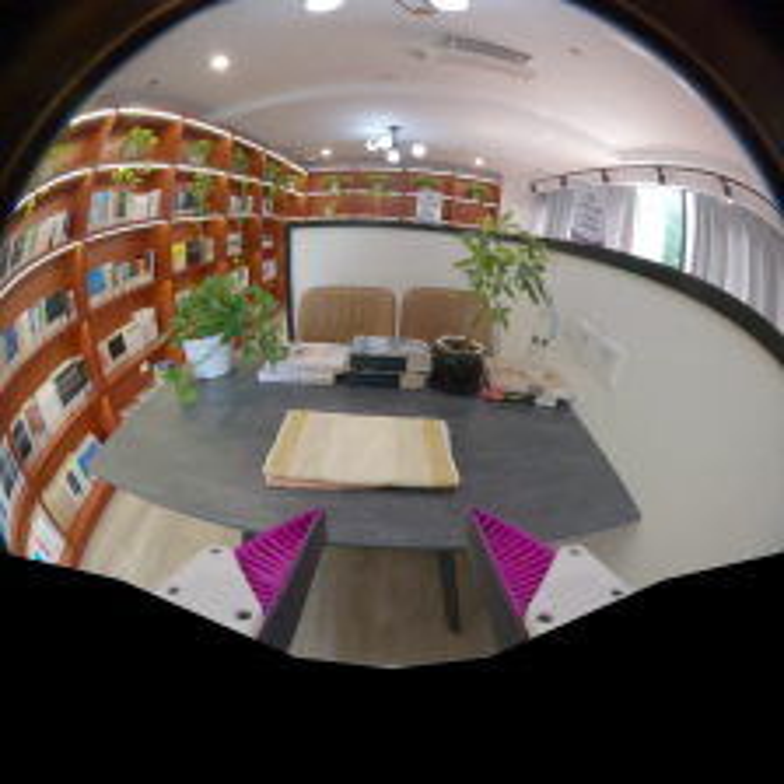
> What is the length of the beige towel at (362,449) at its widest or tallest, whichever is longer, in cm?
33.0 centimeters.
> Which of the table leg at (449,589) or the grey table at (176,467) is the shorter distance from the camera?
The grey table.
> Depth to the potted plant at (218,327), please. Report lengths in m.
0.713 meters.
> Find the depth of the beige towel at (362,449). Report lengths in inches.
21.6 inches.
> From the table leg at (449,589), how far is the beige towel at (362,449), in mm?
569 millimeters.
